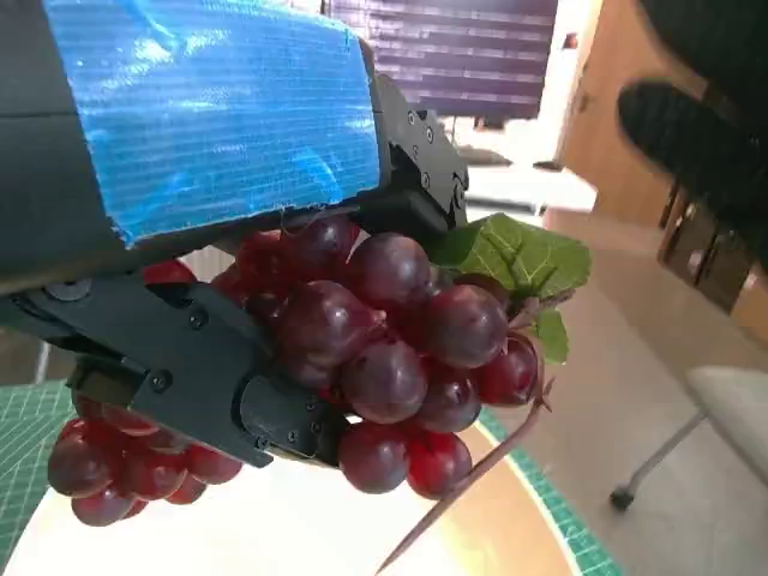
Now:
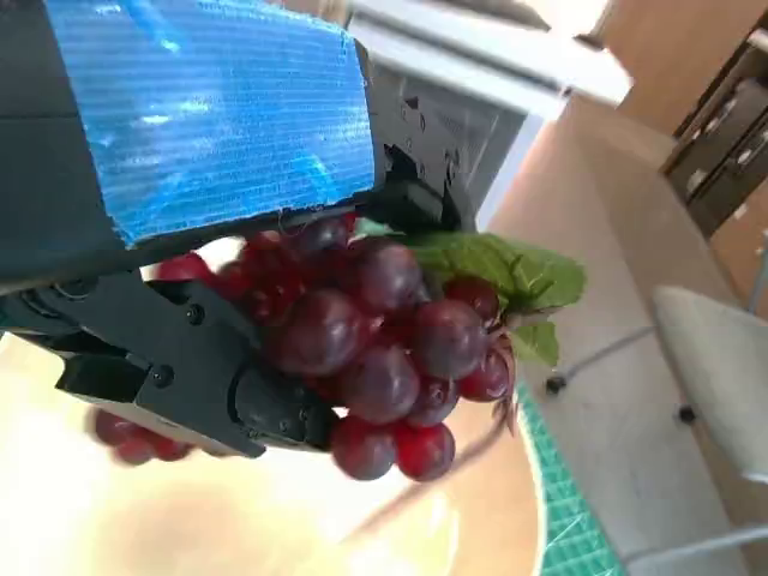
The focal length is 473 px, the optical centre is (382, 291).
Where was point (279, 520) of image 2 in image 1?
out of view
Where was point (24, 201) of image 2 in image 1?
on the gripper
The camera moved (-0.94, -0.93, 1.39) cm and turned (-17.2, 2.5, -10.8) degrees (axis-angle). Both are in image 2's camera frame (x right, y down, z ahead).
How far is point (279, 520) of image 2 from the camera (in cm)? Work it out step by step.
Same point in image 1: out of view, so can't triangulate
Depth by eye ≈ 22.6 cm
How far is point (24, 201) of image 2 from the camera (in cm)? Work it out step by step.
Same point in image 1: it moves with the camera, so can't triangulate
Depth by eye ≈ 5.0 cm
